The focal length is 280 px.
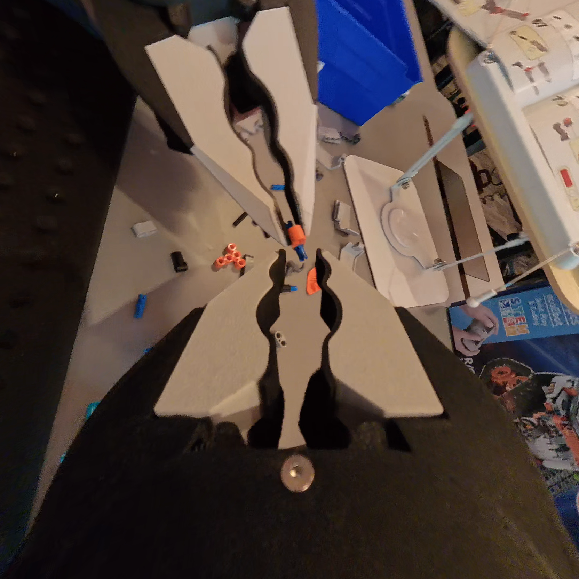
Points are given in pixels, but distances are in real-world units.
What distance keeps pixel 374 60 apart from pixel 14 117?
14.05 inches

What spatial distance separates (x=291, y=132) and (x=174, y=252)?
5.24 inches

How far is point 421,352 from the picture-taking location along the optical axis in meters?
0.077

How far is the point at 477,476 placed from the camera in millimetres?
52

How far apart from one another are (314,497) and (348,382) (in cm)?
2.7

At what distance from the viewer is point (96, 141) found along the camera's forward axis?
0.200 metres

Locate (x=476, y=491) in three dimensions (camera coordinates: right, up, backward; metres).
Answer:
(0.032, -0.034, -0.047)

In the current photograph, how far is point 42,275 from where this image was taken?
164 millimetres

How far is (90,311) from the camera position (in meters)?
0.188

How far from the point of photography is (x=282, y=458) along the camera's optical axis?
5.3 centimetres

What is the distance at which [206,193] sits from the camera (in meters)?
0.256

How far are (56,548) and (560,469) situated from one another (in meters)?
0.409

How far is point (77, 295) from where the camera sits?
17.7cm

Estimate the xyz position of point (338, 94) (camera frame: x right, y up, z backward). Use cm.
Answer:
(7.0, 27.2, -37.8)

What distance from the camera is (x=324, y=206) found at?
0.336 metres

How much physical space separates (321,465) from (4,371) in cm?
17.4

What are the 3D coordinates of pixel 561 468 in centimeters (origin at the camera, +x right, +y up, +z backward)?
(27.4, -17.9, -27.6)

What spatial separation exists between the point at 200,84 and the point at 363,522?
0.156 m
